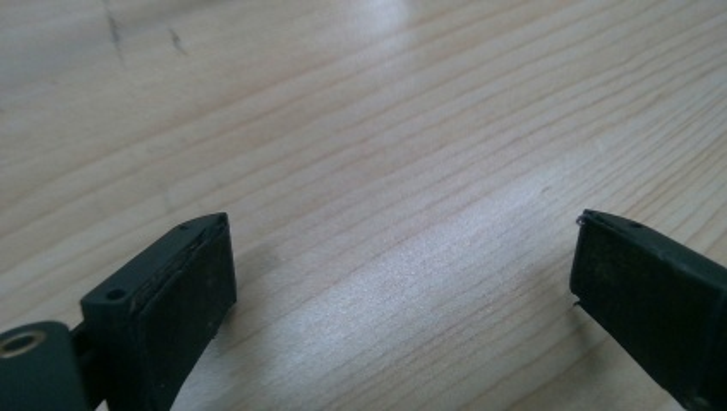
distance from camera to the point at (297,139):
12 cm
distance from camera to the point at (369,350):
9 cm
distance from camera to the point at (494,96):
13 cm
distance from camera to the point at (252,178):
12 cm
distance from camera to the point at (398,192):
12 cm
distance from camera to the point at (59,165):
12 cm
